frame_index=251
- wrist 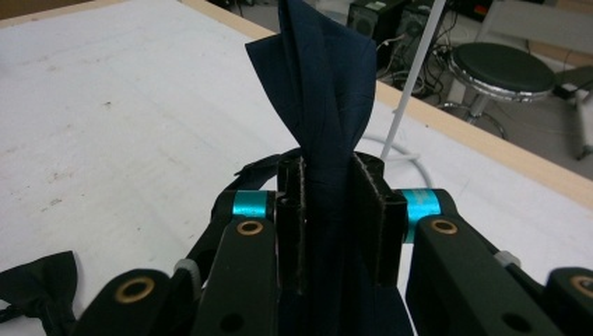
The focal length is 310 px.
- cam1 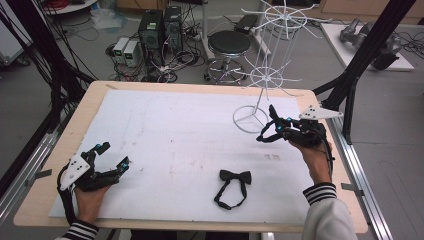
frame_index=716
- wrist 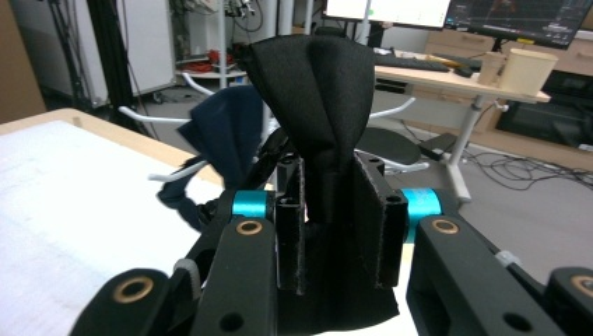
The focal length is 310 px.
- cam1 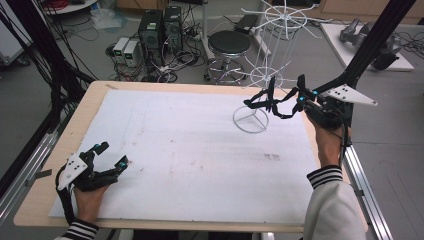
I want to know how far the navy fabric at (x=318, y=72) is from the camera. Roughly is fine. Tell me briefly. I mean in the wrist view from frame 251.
105 millimeters or so.
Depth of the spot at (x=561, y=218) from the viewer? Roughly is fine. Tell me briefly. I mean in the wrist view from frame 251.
I'd estimate 280 millimeters.
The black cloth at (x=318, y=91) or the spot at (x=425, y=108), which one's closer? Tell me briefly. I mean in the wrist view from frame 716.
That's the black cloth at (x=318, y=91).
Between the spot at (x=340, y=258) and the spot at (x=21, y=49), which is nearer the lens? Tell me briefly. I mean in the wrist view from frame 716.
The spot at (x=340, y=258), by the look of it.
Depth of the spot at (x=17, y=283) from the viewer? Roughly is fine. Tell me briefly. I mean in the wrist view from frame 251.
About 199 millimeters from the camera.
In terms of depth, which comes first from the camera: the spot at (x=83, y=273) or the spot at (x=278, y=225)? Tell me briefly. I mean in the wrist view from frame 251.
That's the spot at (x=278, y=225).
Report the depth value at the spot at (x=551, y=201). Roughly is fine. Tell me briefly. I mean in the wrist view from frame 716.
1743 millimeters or so.
